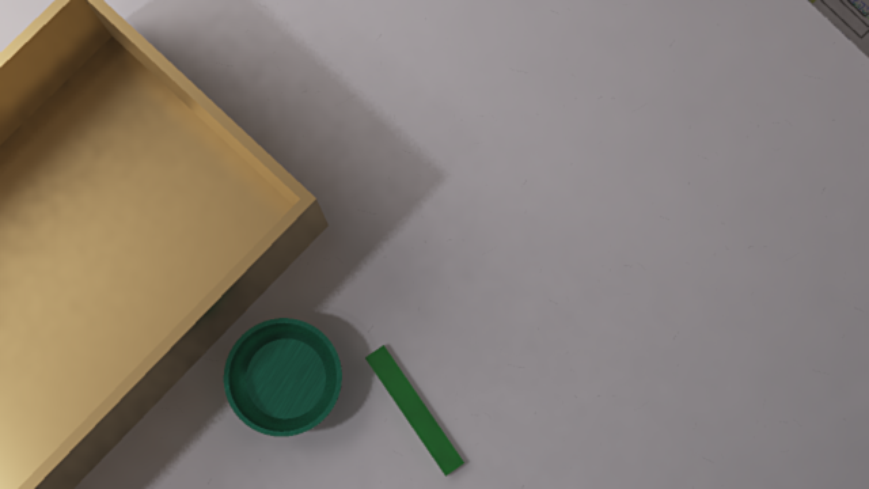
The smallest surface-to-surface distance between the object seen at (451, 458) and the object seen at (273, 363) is 2.4cm.
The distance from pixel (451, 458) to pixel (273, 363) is 16.2cm.
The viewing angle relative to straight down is 10 degrees.
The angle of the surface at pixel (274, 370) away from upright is 90 degrees.
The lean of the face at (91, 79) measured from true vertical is 90 degrees.
